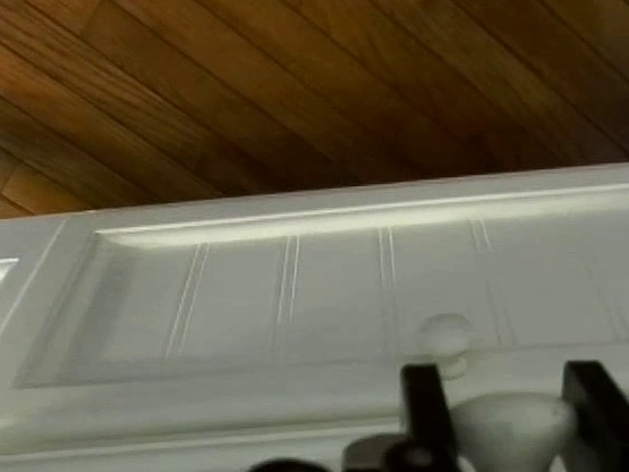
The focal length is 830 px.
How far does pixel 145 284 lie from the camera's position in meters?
0.476

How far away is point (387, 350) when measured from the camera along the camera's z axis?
395mm

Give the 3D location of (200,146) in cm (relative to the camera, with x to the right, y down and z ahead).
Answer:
(-12.5, -9.7, 93.2)

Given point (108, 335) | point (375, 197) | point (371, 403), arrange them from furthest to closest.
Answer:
point (375, 197) → point (108, 335) → point (371, 403)

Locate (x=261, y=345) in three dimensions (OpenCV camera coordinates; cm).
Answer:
(-2.6, 5.5, 41.2)

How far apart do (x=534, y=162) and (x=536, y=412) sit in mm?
816

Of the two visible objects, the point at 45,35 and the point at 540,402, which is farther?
the point at 45,35

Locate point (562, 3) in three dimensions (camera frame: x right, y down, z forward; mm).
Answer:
(246, -228, 825)

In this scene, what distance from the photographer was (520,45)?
0.848 meters

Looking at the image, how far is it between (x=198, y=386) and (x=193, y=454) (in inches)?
1.50

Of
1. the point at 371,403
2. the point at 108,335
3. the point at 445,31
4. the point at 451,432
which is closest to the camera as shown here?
the point at 451,432

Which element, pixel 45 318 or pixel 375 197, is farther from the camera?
pixel 375 197

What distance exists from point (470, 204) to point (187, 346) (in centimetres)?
18.4

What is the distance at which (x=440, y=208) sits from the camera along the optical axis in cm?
48.6

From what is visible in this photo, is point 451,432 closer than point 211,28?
Yes

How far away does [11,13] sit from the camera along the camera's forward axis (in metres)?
0.869

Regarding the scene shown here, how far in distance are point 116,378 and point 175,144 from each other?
563 millimetres

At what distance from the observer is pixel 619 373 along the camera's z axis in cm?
34.6

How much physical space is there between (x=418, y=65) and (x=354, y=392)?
572 mm

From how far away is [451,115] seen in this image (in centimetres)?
89.1

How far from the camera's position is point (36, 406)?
37.8 cm

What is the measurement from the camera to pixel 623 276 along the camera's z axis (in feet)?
1.373

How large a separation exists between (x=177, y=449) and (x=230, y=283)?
5.24 inches
